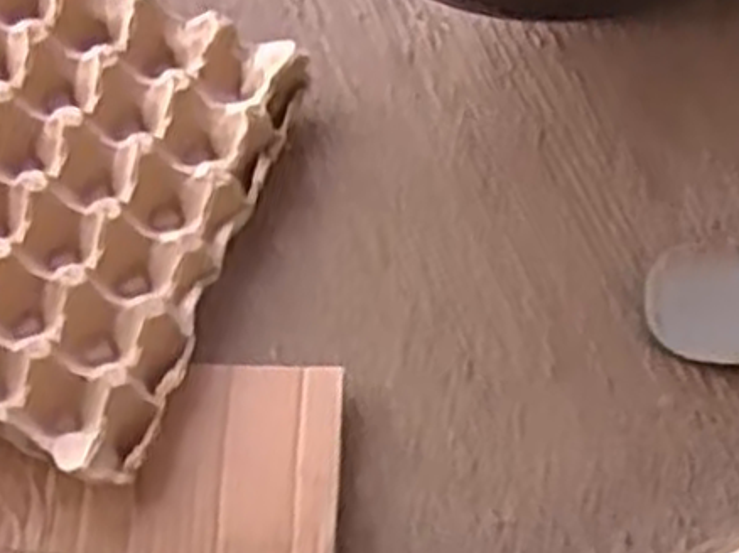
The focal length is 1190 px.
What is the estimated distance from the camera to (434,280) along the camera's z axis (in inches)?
30.80

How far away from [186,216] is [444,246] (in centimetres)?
17.0

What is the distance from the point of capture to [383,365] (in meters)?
0.749

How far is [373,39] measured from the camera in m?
0.847

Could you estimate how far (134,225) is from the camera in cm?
75.0

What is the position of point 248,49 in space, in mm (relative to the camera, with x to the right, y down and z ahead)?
(-80, -149, 798)

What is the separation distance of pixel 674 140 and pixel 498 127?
0.118 metres

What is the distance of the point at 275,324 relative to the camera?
29.40 inches

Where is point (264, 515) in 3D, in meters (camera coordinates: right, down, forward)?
(-0.063, 0.142, 0.695)

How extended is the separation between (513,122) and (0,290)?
360mm

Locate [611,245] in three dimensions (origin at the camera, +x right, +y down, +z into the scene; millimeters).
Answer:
(160, -20, 796)

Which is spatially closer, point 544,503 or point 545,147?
point 544,503

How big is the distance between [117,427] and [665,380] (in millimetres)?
346

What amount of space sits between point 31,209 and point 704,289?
0.429 meters

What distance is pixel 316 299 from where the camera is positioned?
762 mm

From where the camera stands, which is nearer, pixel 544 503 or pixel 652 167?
pixel 544 503

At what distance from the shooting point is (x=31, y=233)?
0.752m

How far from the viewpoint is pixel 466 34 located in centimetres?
85.5

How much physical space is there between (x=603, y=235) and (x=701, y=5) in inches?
7.01

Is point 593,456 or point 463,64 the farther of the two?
point 463,64

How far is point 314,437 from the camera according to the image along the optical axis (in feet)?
2.326
